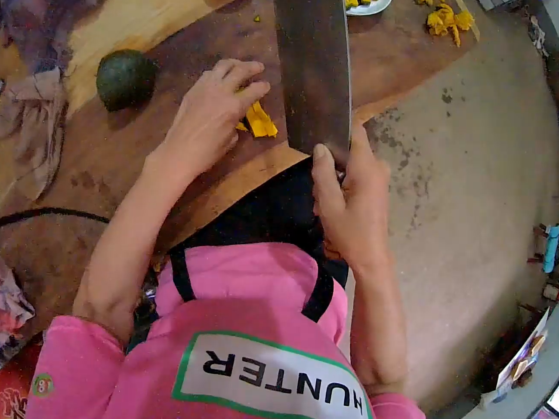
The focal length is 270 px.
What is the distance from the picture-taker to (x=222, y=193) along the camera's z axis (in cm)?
37.2

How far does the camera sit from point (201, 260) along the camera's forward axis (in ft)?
1.215

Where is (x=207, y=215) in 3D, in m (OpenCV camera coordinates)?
(-0.104, 0.010, 0.375)

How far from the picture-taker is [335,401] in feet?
0.646

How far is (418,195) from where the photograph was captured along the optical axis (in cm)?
110.8

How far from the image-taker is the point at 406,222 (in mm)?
1130

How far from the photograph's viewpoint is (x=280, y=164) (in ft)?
1.238

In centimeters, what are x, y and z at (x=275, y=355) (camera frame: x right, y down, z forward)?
(-0.1, 13.9, 22.3)

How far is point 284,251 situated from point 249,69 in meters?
0.259

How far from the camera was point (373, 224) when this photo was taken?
0.214 metres

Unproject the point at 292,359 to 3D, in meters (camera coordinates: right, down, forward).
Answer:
(0.014, 0.145, 0.226)

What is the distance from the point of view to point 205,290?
13.53 inches

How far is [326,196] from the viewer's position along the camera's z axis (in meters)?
0.222
